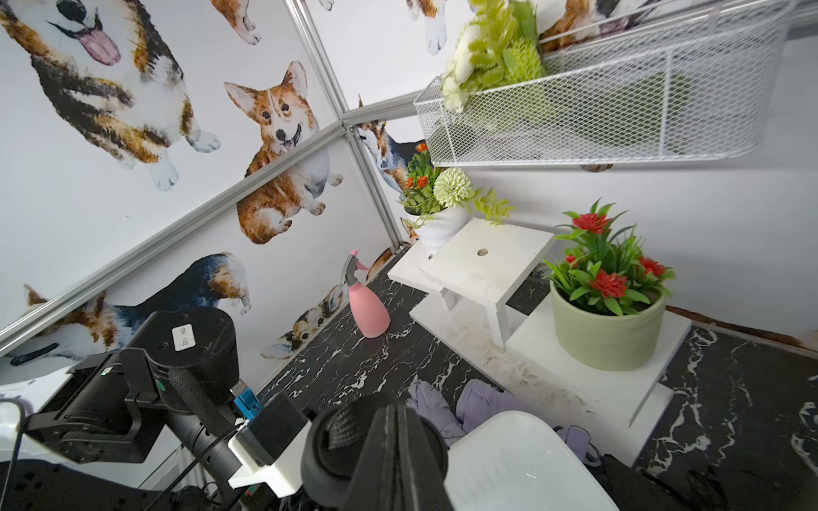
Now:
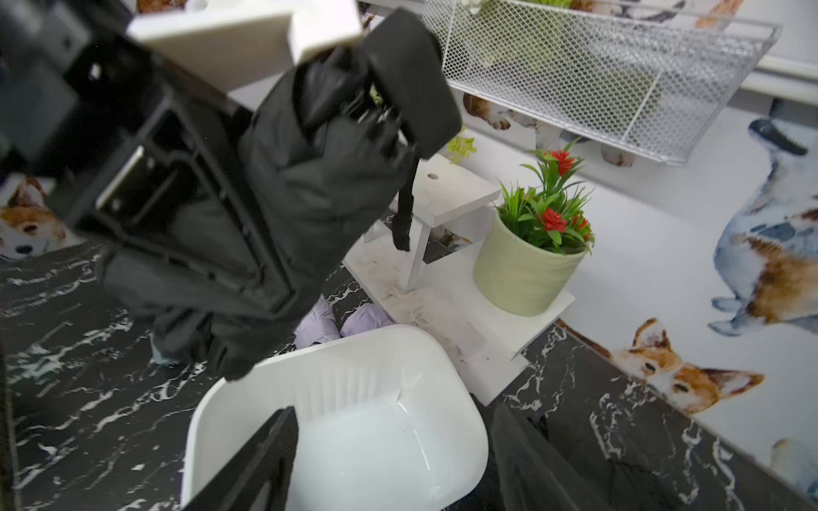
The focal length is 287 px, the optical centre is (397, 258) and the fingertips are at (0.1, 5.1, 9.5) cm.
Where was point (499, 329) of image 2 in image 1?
[609, 387]
